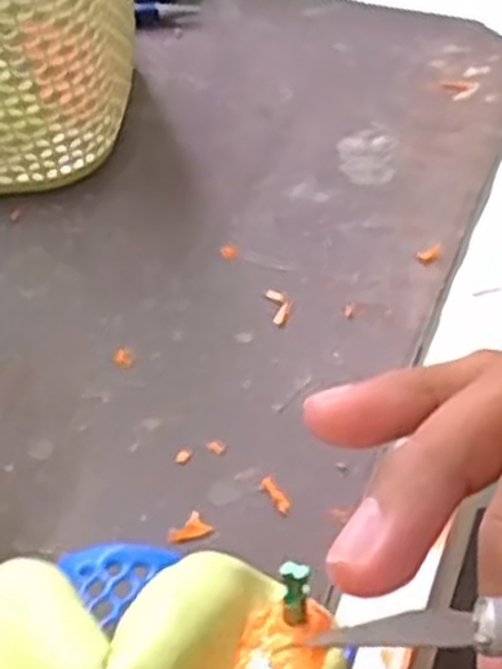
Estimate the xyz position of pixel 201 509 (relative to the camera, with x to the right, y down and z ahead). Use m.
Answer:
(-0.013, 0.045, 0.254)

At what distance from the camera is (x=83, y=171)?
0.333 meters

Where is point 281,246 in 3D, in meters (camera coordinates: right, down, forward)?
(0.010, -0.028, 0.311)

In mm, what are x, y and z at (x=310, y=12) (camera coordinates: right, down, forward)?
(24, -130, 397)

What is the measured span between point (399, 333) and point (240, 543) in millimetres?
80

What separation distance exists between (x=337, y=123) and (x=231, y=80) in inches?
1.83

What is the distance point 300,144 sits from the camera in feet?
1.133

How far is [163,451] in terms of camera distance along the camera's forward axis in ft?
0.871

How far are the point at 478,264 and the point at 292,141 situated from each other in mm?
83

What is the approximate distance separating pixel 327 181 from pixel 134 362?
0.094 meters

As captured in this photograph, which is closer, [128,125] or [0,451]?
[0,451]

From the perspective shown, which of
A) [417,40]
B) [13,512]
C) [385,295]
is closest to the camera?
[13,512]

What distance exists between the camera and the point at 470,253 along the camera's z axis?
1.015 ft

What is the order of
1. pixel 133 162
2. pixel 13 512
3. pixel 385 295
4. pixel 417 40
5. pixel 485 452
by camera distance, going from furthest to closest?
pixel 417 40
pixel 133 162
pixel 385 295
pixel 13 512
pixel 485 452

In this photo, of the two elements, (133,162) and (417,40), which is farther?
(417,40)

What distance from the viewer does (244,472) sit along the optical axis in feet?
0.847

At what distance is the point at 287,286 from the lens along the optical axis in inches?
11.79

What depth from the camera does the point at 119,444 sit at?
26.9cm

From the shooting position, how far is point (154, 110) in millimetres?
361

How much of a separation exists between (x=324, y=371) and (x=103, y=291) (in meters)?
0.074

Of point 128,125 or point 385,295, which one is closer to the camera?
point 385,295

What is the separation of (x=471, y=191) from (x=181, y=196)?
96 mm

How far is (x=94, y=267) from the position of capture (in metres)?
0.312
